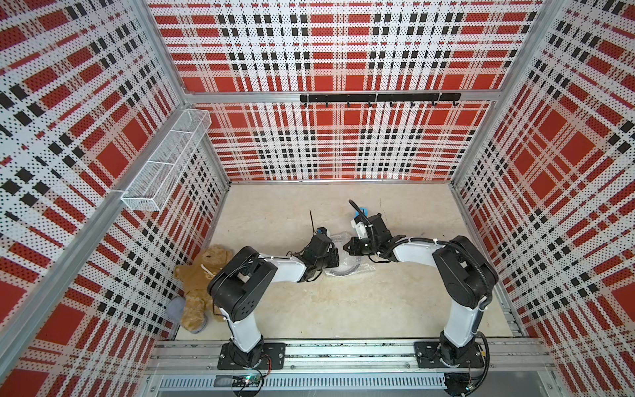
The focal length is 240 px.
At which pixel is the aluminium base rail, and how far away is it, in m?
(337, 365), 0.747 m
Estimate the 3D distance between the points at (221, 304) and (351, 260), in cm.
53.8
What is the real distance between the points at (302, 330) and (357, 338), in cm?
18.4
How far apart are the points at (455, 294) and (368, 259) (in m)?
0.35
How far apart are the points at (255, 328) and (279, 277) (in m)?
0.16
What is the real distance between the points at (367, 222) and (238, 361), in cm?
54.8
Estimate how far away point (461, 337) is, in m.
0.61
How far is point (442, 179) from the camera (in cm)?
126.7
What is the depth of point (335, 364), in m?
0.74
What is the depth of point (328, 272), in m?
0.90
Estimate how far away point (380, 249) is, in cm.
73.7
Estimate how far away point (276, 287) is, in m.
0.89
